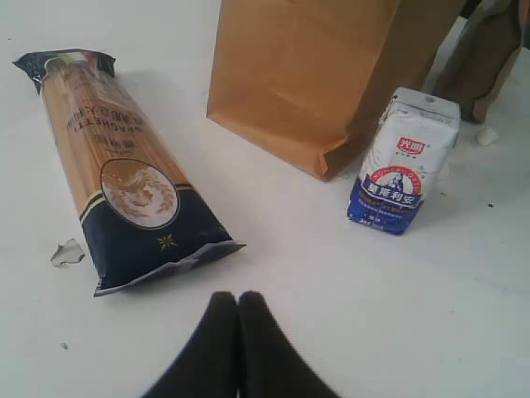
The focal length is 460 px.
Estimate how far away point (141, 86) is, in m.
0.487
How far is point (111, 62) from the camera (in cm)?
47.4
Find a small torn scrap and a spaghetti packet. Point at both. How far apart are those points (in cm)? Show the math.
Small torn scrap: pixel (67, 253), depth ≈ 30.8 cm
Spaghetti packet: pixel (121, 178), depth ≈ 32.9 cm
Difference across the image ≈ 6.0 cm
Depth difference = 32.9 - 30.8 = 2.1 cm
Distance = √(difference across the image² + depth difference²) = √(6.0² + 2.1²) = 6.4 cm
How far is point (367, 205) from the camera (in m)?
0.353
